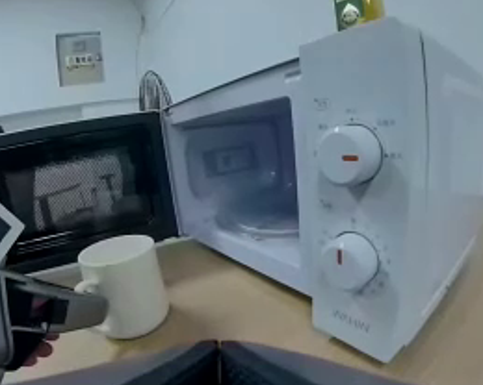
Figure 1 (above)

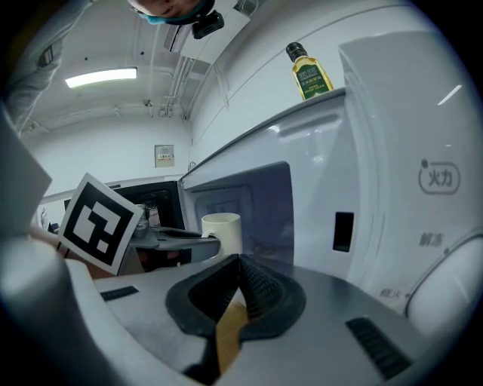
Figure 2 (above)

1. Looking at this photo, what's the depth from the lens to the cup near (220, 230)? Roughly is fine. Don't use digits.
nineteen centimetres
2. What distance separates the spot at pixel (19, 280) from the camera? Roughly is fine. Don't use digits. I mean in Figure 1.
fourteen centimetres
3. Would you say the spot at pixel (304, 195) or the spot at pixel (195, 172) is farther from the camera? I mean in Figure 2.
the spot at pixel (195, 172)
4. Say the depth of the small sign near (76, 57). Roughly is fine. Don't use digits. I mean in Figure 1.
two hundred forty-one centimetres
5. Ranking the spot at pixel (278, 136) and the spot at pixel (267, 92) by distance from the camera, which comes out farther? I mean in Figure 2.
the spot at pixel (267, 92)
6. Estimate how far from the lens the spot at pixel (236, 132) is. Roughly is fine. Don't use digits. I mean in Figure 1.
fifty-eight centimetres
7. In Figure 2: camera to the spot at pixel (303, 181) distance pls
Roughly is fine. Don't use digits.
six centimetres
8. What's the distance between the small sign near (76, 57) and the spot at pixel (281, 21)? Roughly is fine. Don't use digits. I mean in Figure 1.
two hundred twenty-nine centimetres
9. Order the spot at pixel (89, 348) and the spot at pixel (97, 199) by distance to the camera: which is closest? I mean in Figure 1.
the spot at pixel (89, 348)
